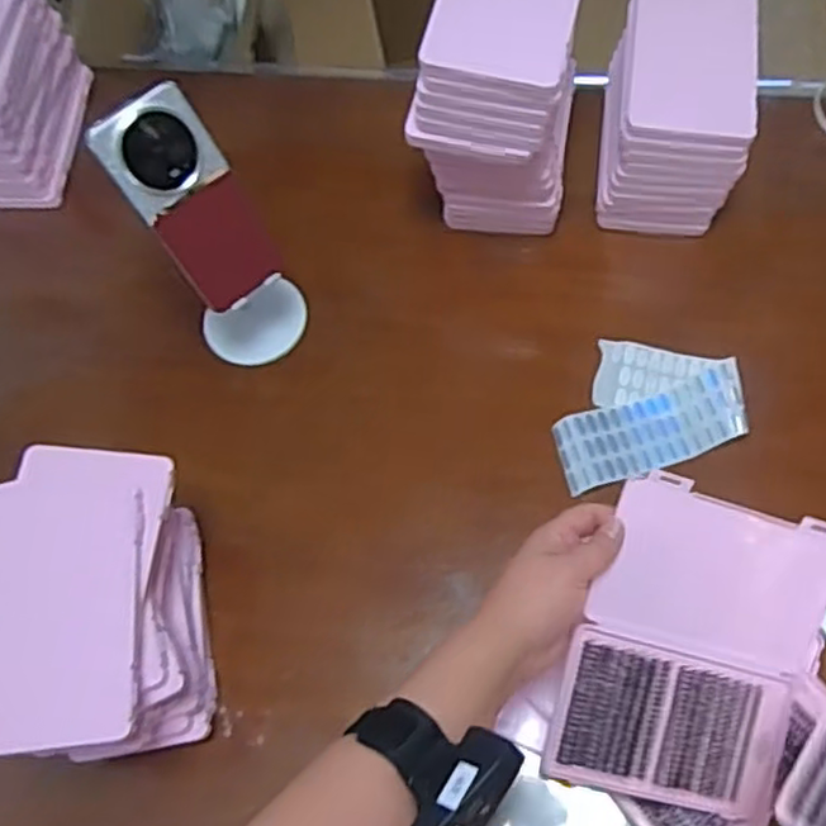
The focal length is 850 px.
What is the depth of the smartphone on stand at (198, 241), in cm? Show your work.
Opposite edges: (125, 103), (282, 359)
Real span ~ 25.0 cm
Span in the image = sqrt((282 - 125)**2 + (359 - 103)**2) = 300 px
Distance from the camera = focal length * real span / span in the image = 850 * 25.0 / 300 = 70.8 cm
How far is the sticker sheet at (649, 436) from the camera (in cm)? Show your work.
Opposite edges: (556, 449), (743, 390)
Real span ~ 17.2 cm
Span in the image = sqrt((743 - 556)**2 + (449 - 390)**2) = 196 px
Distance from the camera = focal length * real span / span in the image = 850 * 17.2 / 196 = 74.6 cm
